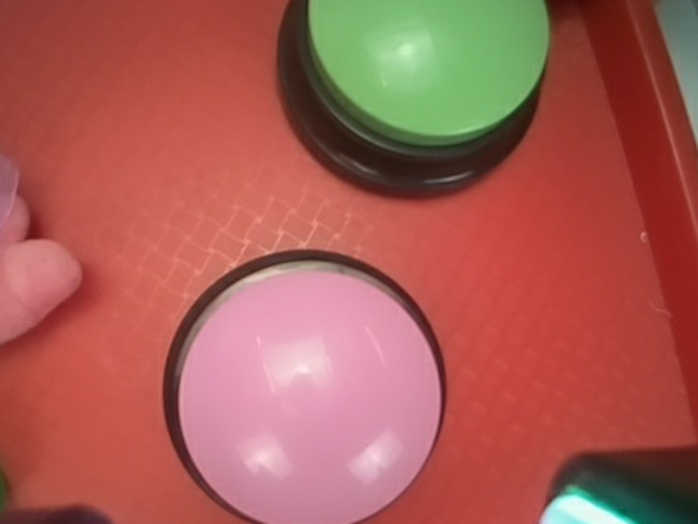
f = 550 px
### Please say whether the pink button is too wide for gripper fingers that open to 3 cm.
Yes.

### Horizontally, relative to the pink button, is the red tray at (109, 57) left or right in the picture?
Left.

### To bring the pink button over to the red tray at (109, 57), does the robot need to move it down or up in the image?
Up.

